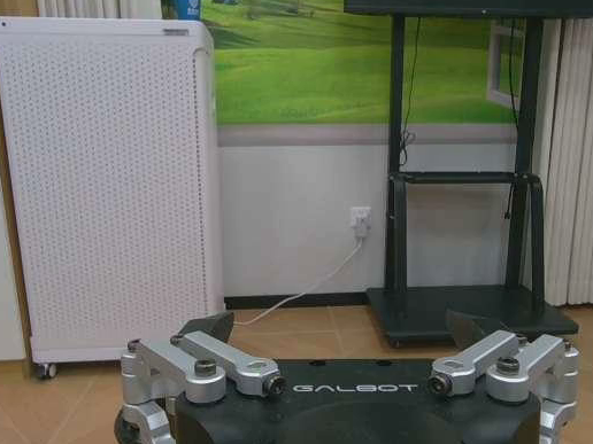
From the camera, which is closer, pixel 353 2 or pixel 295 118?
pixel 353 2

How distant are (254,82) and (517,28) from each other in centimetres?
106.9

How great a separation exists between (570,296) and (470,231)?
0.494m

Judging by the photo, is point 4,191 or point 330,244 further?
point 330,244

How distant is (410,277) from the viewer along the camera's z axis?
1.960m

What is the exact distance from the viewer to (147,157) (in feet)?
4.260

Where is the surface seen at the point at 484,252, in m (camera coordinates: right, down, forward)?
(0.829, 0.138, 1.949)

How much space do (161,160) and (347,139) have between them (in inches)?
31.24

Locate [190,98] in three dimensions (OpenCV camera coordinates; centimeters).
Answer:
(-29.6, -34.7, 126.8)

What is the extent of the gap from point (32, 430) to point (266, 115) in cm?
125.3

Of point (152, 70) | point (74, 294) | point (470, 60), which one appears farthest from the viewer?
point (470, 60)

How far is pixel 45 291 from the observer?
1.368 meters

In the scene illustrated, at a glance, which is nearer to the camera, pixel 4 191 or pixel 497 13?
pixel 4 191

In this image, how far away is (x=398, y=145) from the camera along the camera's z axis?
1.697 metres

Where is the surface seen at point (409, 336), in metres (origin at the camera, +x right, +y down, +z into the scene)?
(0.383, 0.389, 1.509)

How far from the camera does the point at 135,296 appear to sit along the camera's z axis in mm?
1387

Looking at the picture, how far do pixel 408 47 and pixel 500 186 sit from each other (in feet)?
2.286

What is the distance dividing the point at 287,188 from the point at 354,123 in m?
0.376

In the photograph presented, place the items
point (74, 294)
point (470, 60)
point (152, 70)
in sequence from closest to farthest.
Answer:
1. point (152, 70)
2. point (74, 294)
3. point (470, 60)

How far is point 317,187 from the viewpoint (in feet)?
6.056

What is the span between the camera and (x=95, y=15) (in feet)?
5.007

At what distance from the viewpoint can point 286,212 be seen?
1.863 metres

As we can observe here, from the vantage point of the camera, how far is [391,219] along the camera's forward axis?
1.737 m
